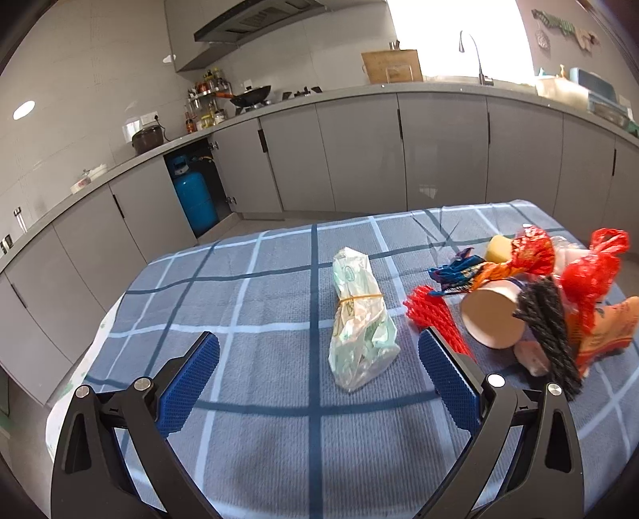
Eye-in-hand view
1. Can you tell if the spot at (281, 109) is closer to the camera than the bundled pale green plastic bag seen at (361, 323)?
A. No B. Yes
A. No
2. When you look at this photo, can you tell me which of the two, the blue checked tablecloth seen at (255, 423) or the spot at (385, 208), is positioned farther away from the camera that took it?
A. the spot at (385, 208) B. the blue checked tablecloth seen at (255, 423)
A. the spot at (385, 208)
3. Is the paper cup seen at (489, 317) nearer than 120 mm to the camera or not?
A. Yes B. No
B. No
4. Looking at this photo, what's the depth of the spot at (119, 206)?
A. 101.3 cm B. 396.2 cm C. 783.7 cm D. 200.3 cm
A. 101.3 cm
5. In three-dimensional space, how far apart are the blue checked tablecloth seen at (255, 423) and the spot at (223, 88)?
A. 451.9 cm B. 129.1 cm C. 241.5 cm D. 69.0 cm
C. 241.5 cm
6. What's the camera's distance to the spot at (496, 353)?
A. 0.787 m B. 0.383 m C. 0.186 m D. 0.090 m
C. 0.186 m
